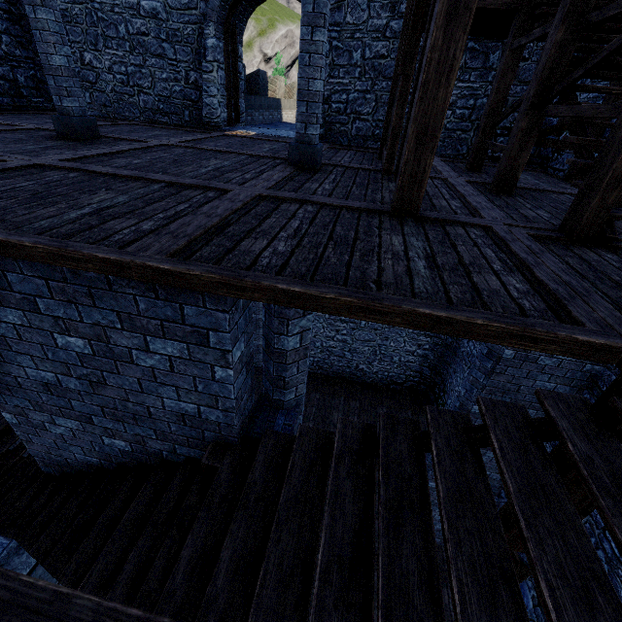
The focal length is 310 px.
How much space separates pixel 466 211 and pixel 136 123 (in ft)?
32.5

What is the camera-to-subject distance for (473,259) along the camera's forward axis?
105 inches

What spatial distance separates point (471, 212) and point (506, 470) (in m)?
3.26

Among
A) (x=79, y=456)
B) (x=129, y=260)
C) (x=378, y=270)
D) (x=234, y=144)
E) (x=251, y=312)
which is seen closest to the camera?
(x=129, y=260)

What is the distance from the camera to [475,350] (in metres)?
10.5

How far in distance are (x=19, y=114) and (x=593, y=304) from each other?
1368 cm

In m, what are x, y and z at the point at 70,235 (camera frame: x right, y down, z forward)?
(-1.85, -0.58, 2.39)

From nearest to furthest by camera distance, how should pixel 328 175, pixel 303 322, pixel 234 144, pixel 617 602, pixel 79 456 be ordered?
pixel 617 602 → pixel 303 322 → pixel 79 456 → pixel 328 175 → pixel 234 144

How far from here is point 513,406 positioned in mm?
2301

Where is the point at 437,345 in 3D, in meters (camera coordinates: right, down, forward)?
(5.30, 1.44, 13.00)

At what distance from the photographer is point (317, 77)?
4875mm

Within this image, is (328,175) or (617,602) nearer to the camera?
(617,602)

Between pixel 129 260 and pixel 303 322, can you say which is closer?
pixel 129 260

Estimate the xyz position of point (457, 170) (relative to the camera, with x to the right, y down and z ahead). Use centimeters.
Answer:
(333, -320, 709)

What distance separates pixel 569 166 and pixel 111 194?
30.9 feet

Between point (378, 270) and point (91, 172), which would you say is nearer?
point (378, 270)

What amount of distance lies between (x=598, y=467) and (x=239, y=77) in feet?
43.7

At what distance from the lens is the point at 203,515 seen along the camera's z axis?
102 inches

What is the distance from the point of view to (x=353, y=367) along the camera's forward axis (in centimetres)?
1462

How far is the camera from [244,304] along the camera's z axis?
2557 mm

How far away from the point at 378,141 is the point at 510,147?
541 cm

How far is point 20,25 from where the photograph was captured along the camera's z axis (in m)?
9.42

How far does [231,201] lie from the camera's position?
3.37m
